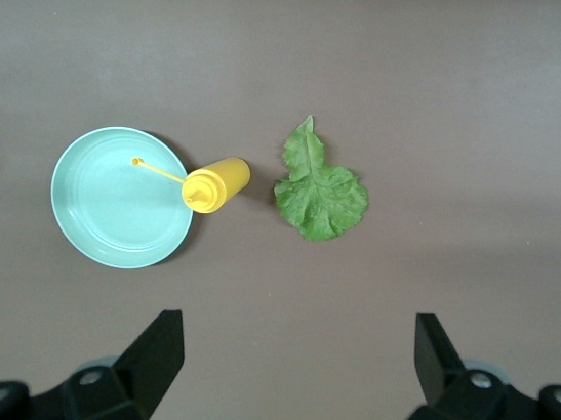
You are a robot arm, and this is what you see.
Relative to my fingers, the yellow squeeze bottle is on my left.
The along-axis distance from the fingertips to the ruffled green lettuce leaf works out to 38.9 cm.
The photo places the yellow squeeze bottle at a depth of 41.3 cm.
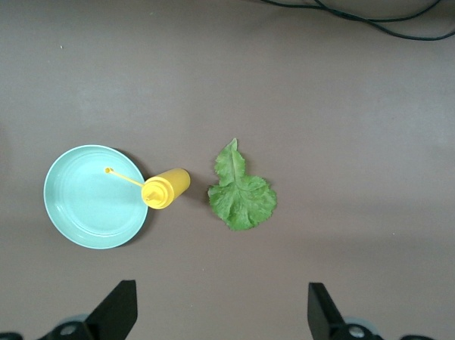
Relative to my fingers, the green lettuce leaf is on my right.
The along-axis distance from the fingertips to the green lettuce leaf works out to 39.0 cm.
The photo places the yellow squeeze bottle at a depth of 41.0 cm.
